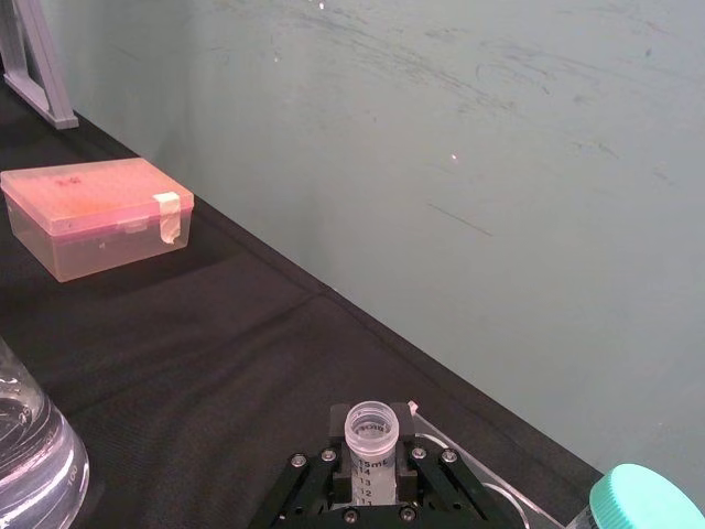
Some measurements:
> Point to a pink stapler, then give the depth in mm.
The camera can't see the pink stapler from here.
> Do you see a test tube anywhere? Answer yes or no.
yes
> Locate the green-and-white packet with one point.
I don't see any green-and-white packet in this image.
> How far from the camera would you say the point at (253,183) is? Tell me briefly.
Maybe 943 millimeters.
